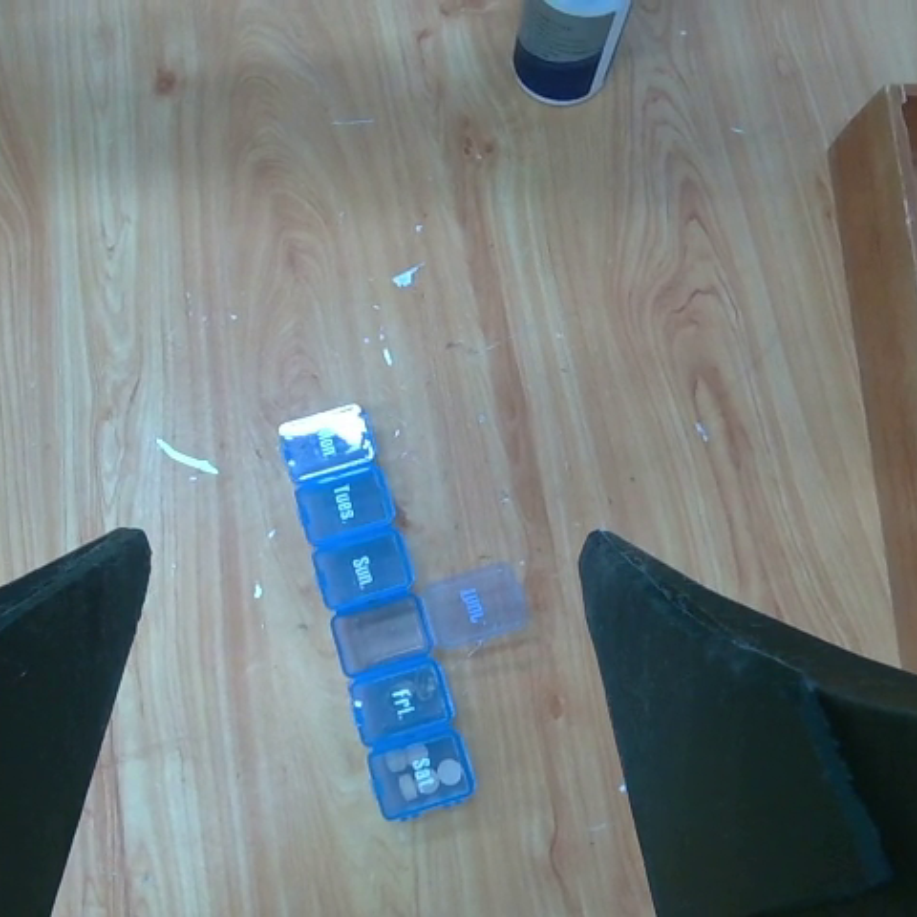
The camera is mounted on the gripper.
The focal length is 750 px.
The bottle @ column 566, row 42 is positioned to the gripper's right.
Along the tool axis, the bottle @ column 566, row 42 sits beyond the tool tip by 0.287 m.
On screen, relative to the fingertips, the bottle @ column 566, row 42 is higher.
